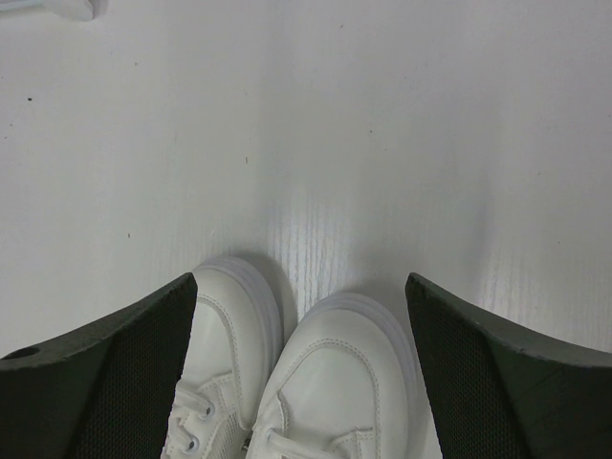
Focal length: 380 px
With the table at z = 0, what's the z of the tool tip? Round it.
9 cm
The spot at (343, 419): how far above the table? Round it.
5 cm
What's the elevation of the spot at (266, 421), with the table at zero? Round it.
5 cm
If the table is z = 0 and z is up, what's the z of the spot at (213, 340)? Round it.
5 cm
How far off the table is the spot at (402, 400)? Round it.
3 cm
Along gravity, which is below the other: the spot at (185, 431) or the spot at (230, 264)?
The spot at (230, 264)
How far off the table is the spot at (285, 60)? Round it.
0 cm
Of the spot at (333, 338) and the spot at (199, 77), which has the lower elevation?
The spot at (199, 77)
